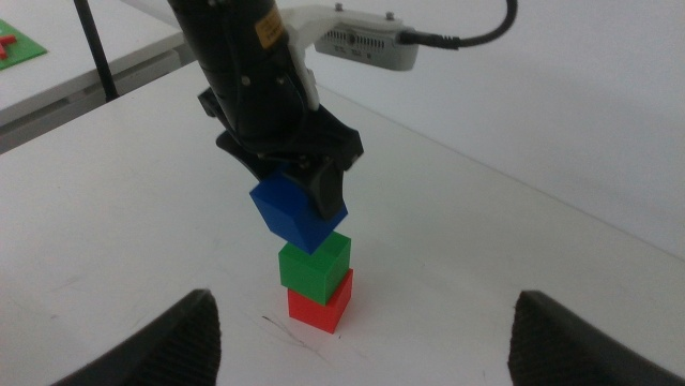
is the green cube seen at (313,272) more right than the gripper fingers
Nope.

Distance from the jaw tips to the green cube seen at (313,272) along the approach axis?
Along the tool axis, the green cube seen at (313,272) sits beyond the tool tip by 27.0 centimeters.

